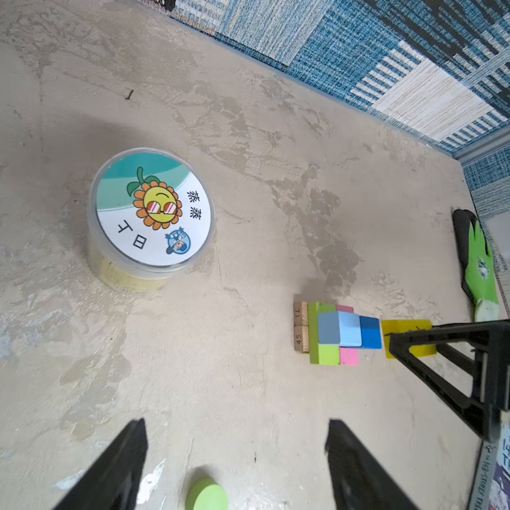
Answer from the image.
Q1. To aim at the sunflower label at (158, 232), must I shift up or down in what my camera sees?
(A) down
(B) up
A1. (B)

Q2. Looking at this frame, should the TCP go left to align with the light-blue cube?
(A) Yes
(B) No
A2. (B)

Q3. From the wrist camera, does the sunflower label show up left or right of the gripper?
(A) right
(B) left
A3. (B)

